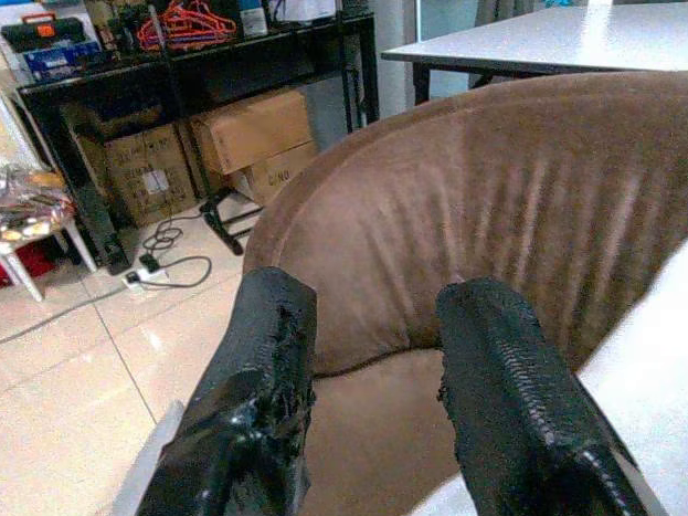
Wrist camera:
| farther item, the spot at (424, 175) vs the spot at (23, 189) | The spot at (23, 189) |
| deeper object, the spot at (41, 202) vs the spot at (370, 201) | The spot at (41, 202) |
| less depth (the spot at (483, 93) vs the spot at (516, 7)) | The spot at (483, 93) |
